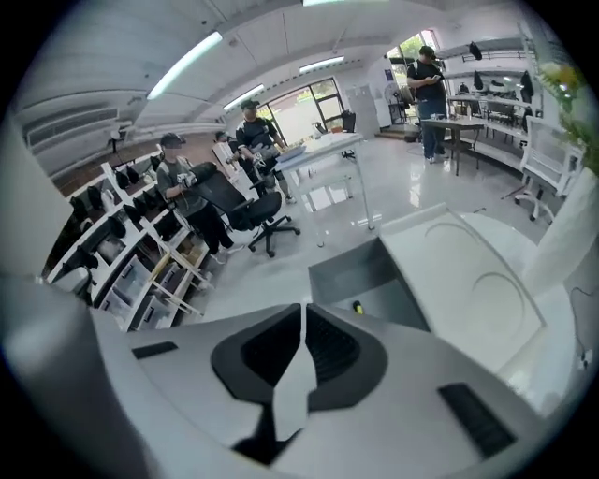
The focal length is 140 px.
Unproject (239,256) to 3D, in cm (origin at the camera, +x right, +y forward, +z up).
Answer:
(-83.1, 175.4, -27.5)

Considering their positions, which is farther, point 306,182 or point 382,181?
point 382,181

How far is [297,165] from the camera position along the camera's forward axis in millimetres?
843

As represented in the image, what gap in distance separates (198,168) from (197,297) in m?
1.54

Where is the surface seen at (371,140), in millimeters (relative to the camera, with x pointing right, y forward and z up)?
(2263, 3800, 3125)

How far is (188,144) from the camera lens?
9.079 feet

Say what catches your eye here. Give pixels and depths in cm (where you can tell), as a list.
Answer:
- yellow-and-black utility knife [356, 306]
- open grey box [348, 268]: 25.7 cm

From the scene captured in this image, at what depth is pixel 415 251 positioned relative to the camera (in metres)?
0.16

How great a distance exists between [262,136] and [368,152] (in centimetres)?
265.2

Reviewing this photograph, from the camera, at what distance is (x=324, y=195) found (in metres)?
2.08

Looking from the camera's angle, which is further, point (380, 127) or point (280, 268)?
point (380, 127)

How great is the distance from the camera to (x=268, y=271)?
4.411 feet

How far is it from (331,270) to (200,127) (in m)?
5.09

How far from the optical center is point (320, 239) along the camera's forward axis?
1.26 m

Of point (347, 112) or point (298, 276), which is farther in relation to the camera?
point (347, 112)

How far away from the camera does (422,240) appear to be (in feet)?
0.55

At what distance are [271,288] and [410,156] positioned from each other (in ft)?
10.29

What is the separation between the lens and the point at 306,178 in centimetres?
109.9
